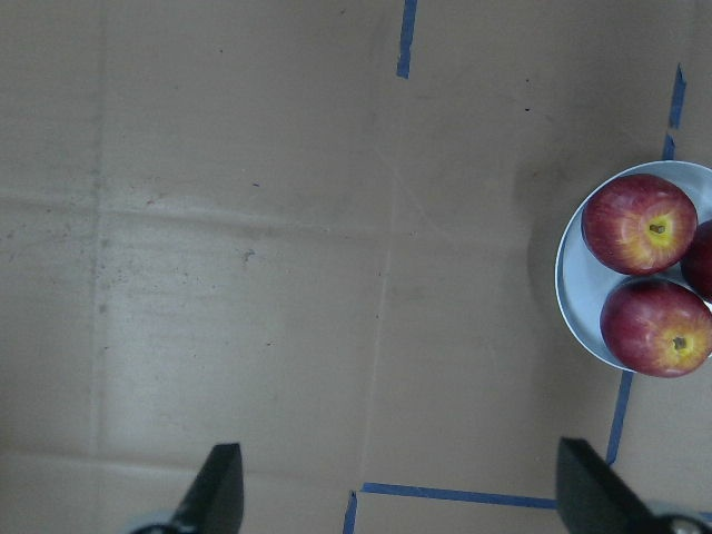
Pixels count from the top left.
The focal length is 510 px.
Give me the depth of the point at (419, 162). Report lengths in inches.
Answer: Estimated at 17.4 inches.
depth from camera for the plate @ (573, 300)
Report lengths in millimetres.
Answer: It's roughly 458 millimetres from the lens.
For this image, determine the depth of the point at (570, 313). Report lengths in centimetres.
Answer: Somewhere near 45.6 centimetres.
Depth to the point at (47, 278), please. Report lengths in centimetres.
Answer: 45.2 centimetres, roughly.
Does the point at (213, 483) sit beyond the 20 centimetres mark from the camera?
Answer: no
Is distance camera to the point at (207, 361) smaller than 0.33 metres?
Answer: no
